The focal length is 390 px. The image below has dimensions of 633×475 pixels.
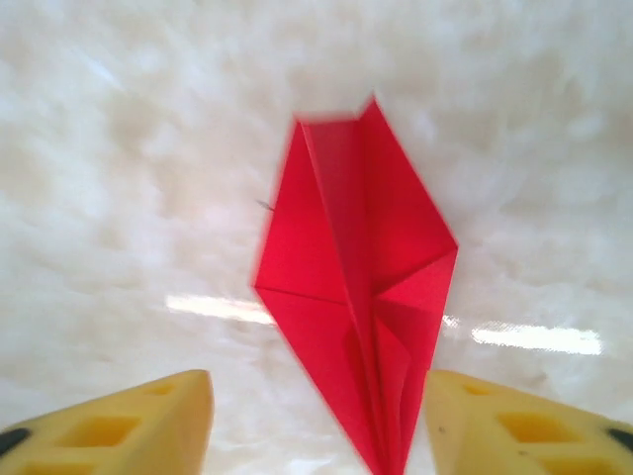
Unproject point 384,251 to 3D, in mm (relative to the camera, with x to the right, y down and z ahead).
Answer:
(33, 5, 189)

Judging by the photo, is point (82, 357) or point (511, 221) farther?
point (82, 357)

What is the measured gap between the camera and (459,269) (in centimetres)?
20.1

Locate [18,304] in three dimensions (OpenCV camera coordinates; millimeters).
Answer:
(-187, 39, 241)

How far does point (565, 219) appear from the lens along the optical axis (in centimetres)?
19.5

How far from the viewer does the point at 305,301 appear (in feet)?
0.65

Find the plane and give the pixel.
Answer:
(356, 277)

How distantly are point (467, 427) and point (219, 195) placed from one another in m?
0.19

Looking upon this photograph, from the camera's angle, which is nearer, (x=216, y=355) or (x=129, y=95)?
(x=216, y=355)

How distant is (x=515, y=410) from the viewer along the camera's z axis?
70 mm

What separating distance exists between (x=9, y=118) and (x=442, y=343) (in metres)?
0.31

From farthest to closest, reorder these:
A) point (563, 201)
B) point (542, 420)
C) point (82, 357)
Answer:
1. point (82, 357)
2. point (563, 201)
3. point (542, 420)

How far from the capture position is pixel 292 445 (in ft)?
0.67

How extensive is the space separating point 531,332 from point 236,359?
0.15 m

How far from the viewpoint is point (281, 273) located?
0.21 metres

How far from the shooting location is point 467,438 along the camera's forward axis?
0.07 meters

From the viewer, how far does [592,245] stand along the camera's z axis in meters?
0.19

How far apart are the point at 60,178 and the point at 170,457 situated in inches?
9.28
